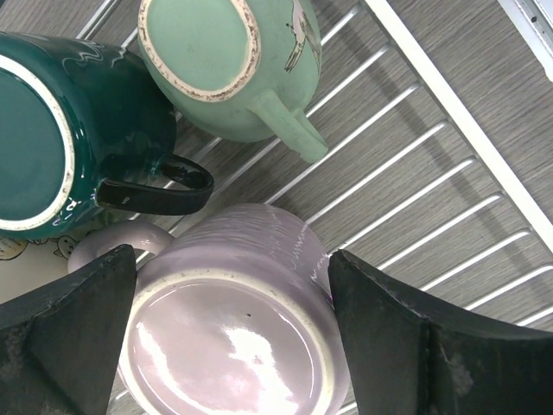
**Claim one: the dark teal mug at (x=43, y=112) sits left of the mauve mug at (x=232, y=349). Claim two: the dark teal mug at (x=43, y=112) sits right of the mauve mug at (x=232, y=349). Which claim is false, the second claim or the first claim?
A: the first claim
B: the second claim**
B

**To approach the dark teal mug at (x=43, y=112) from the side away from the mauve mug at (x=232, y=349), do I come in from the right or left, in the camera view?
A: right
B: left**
B

